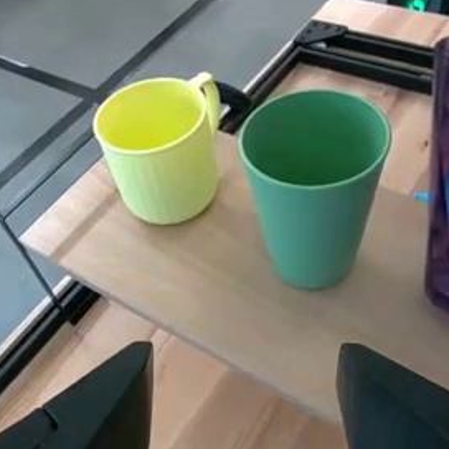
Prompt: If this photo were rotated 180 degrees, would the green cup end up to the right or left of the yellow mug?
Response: Left.

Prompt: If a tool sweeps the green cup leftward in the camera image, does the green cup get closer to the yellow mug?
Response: Yes.

